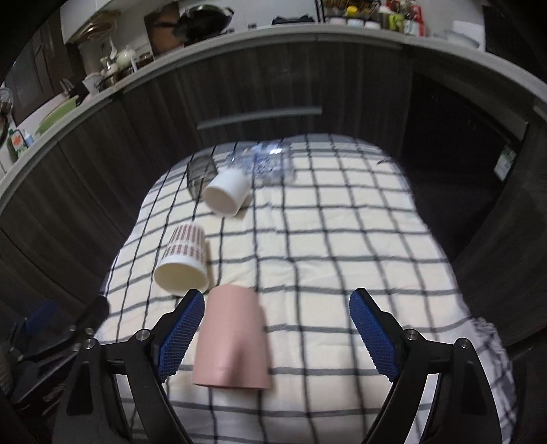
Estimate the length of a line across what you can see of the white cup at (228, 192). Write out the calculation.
Actual size ~ 8.5 cm
Edge pixels: (212, 209), (247, 174)
Size in pixels = sqrt((247 - 212)**2 + (209 - 174)**2) = 49 px
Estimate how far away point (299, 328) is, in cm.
22.8
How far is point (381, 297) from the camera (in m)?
0.23
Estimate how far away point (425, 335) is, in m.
0.19
